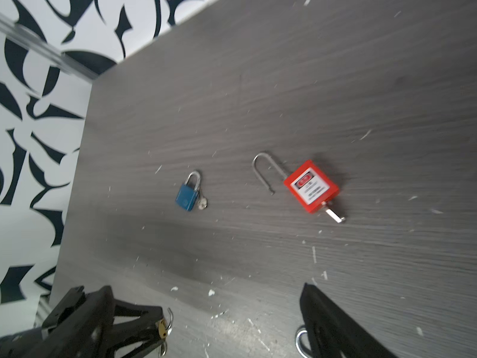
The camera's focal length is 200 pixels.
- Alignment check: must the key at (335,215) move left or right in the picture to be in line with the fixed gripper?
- left
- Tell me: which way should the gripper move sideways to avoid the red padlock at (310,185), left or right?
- left
